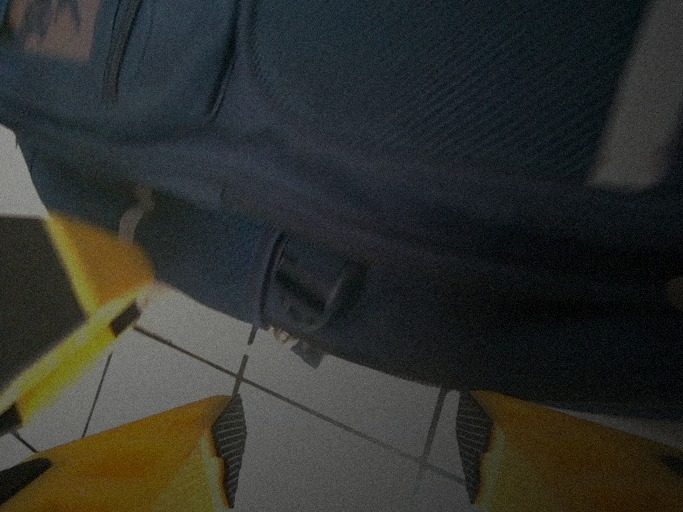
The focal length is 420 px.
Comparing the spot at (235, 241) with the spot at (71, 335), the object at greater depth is the spot at (235, 241).
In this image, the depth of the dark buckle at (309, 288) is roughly 14.7 cm.
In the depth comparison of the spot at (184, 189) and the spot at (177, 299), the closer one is the spot at (184, 189).
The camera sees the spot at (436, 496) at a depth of 16.3 cm.
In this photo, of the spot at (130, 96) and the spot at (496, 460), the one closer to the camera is the spot at (496, 460).
